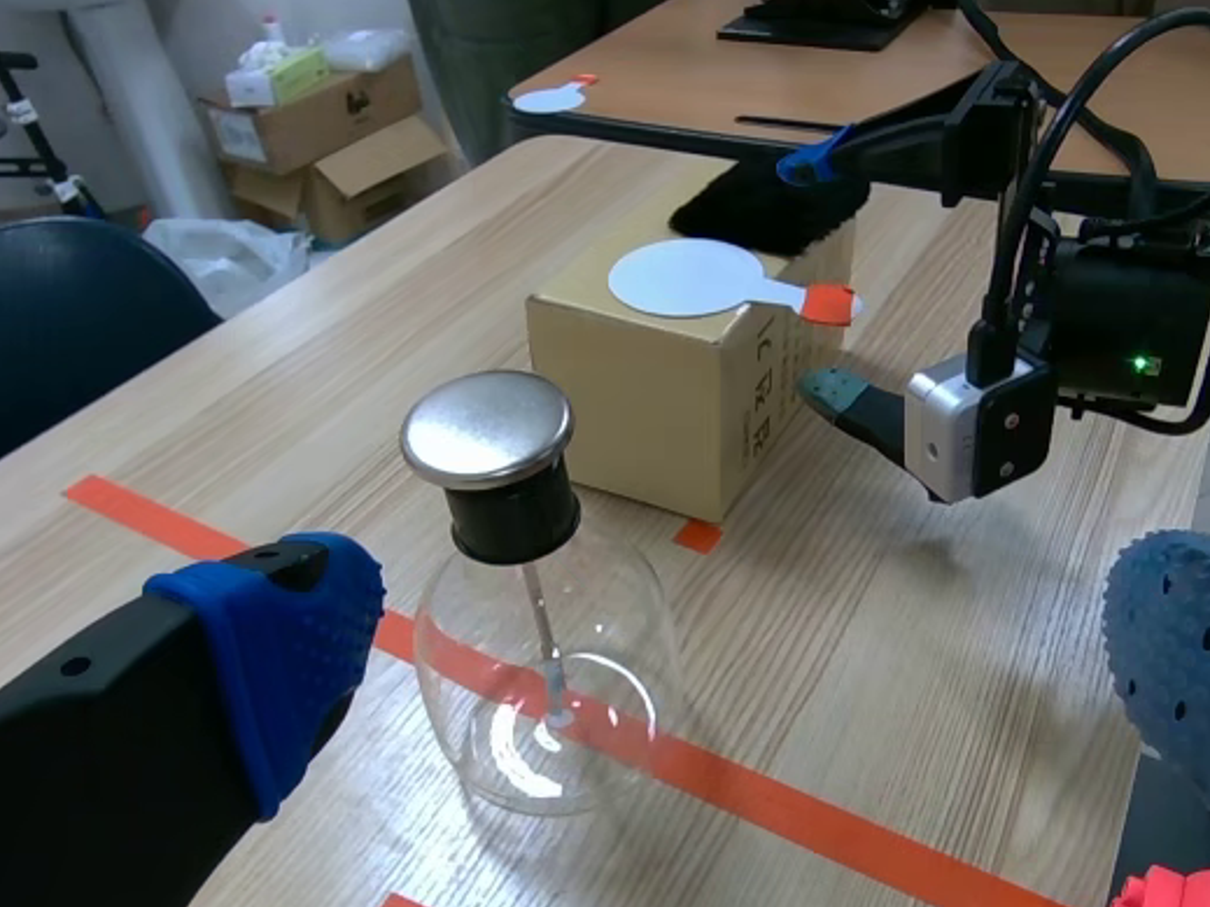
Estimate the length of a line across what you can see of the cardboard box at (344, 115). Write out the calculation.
Real size: about 48.2 cm
Edge pixels: (215, 144), (417, 99)
Apparent size = sqrt((417 - 215)^2 + (144 - 99)^2) = 207 px
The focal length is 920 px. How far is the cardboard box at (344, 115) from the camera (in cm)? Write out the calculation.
Distance = focal length * real size / apparent size = 920 * 48.2 / 207 = 214.2 cm
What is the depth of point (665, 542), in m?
0.438
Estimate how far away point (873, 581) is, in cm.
41.2
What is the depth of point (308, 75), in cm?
206.7
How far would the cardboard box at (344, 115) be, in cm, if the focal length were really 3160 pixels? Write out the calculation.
Distance = focal length * real size / apparent size = 3160 * 48.2 / 207 = 735.8 cm
